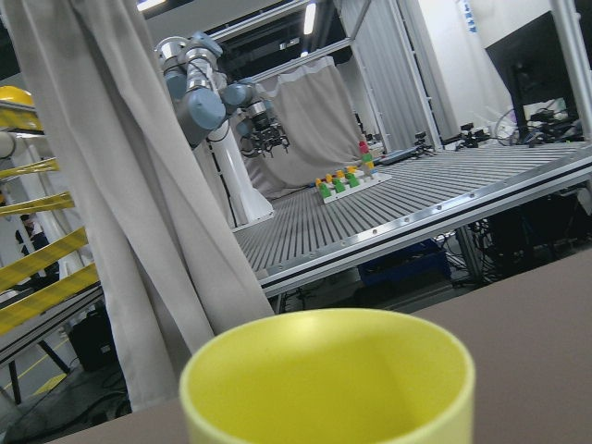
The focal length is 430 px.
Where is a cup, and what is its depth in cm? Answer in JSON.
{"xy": [339, 375], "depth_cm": 15.2}
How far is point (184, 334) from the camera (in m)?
0.931
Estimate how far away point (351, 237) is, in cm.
102.5
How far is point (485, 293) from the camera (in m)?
0.417
